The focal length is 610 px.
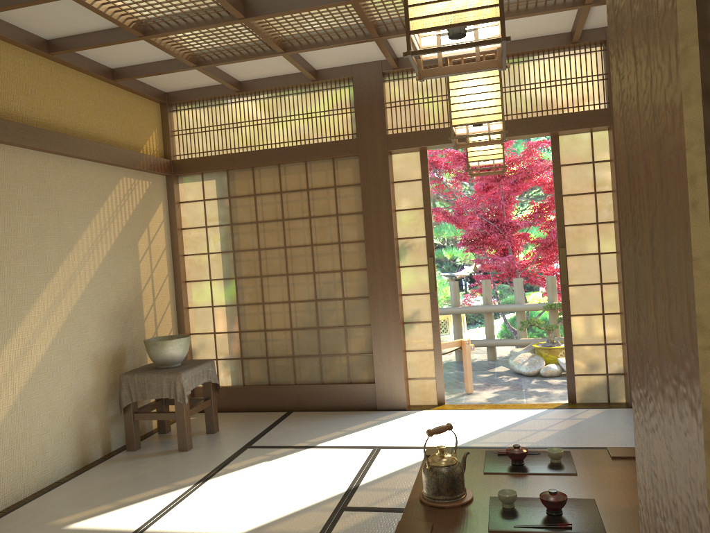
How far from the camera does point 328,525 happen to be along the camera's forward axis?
3.13 metres

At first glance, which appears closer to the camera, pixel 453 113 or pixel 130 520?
pixel 453 113

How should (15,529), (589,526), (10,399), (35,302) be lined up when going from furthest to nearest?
(35,302)
(10,399)
(15,529)
(589,526)

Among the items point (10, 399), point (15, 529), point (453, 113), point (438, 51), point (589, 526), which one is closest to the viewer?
point (438, 51)

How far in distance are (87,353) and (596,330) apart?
4008mm

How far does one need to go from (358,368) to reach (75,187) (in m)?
2.73

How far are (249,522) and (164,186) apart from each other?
3.47m

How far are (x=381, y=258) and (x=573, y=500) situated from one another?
10.2 feet

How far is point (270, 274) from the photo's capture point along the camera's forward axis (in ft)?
18.5

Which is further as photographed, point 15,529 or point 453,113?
point 15,529

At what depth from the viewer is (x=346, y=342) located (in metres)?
5.48

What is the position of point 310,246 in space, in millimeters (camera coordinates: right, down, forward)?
(-402, -184, 5525)

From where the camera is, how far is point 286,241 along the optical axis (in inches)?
220

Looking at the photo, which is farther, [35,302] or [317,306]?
[317,306]

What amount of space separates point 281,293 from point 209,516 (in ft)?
8.30

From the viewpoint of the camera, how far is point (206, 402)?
16.1 ft

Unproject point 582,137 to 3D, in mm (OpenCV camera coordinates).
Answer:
(1873, -1063, 5056)

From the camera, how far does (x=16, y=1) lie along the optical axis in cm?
344

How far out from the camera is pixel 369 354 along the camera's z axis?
5435mm

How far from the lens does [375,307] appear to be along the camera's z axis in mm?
5314

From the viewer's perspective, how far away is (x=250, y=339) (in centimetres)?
570

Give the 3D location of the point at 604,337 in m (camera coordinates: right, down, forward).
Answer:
(2.06, 0.59, 5.07)

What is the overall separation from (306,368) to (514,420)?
1.90m
